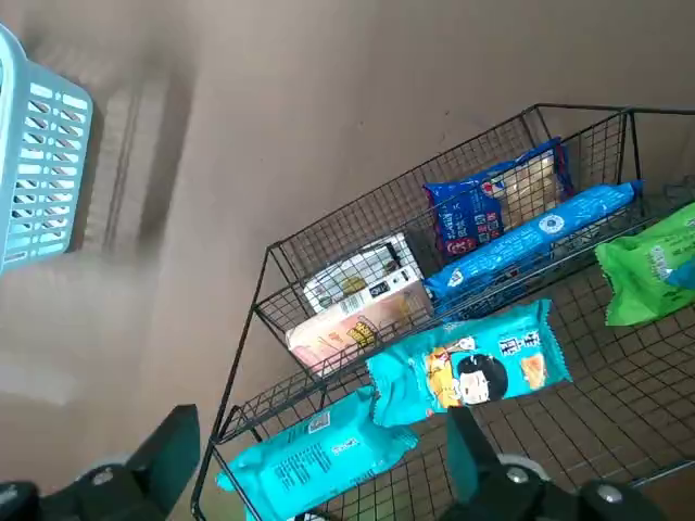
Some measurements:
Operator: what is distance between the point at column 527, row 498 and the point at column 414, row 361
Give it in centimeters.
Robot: 16
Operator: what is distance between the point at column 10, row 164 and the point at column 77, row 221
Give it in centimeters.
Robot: 20
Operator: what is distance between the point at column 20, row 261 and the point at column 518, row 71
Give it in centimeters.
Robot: 72
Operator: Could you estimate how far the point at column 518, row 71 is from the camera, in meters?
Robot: 0.58
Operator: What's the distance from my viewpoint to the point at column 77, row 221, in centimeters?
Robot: 64
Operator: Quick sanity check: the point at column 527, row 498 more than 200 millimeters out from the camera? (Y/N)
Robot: N
